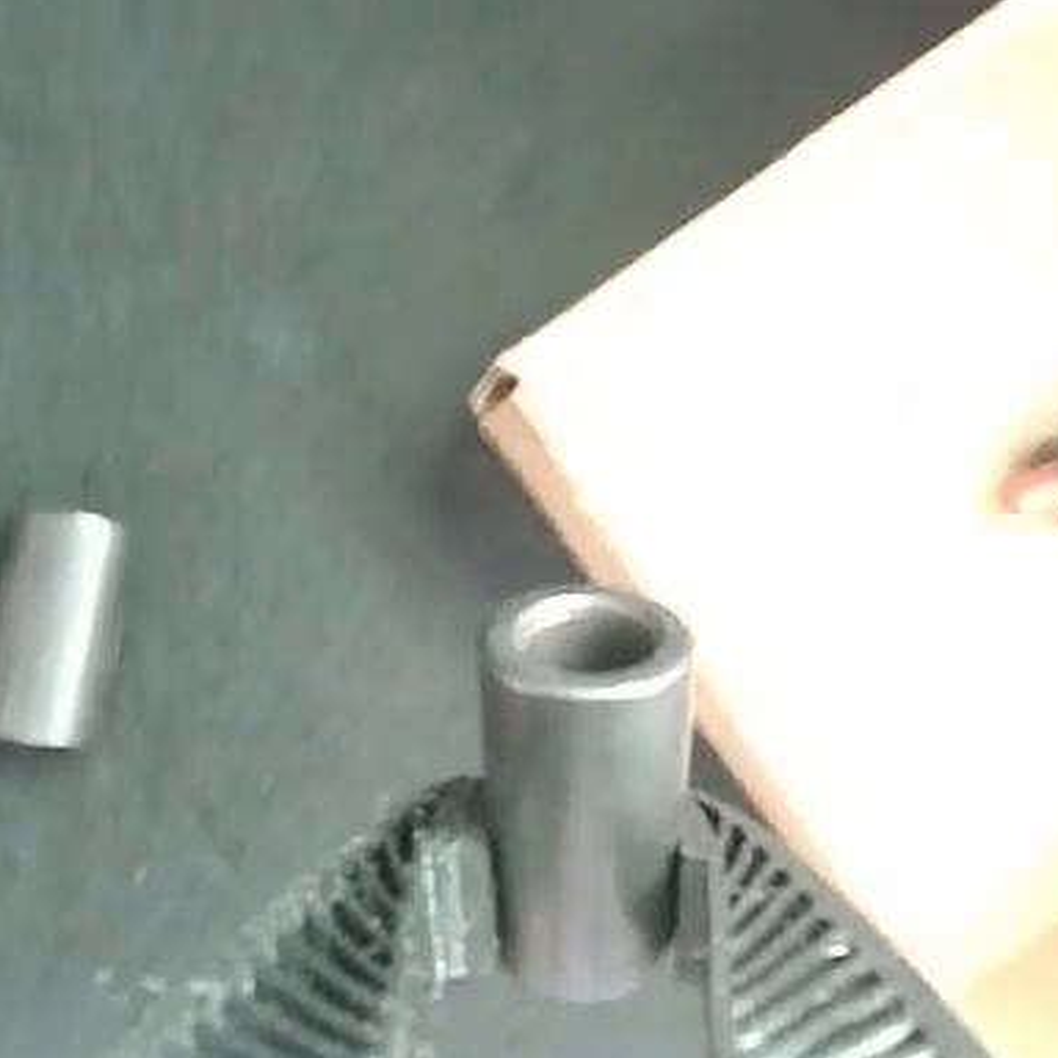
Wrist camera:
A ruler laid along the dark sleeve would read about 4.1 cm.
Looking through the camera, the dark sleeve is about 11.0 cm away.
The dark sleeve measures 1.9 cm across.
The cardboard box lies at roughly 22.2 cm from the camera.
